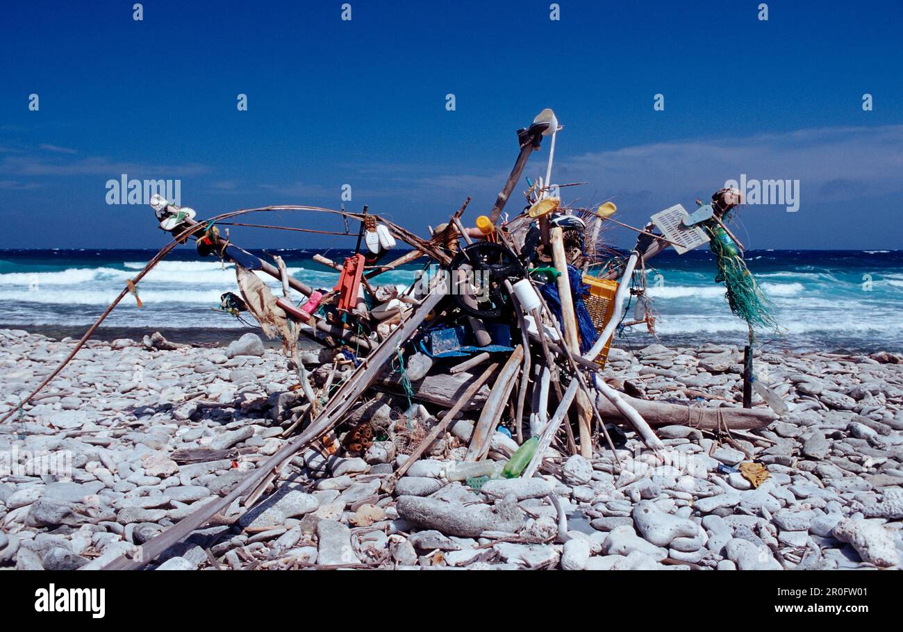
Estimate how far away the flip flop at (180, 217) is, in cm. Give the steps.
Endpoints: (159, 226), (194, 211)
Actual size ≈ 35.0 cm
Size in the image = √((194 - 159)² + (226 - 211)²) = 38 px
Focal length ≈ 600 px
Depth = focal length × actual size / size in the image = 600 × 35.0 / 38 = 552.6 cm
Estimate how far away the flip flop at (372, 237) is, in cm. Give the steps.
Endpoints: (369, 215), (373, 254)
Actual size ≈ 37.3 cm
Size in the image = √((373 - 369)² + (254 - 215)²) = 39 px
Depth = focal length × actual size / size in the image = 600 × 37.3 / 39 = 573.8 cm
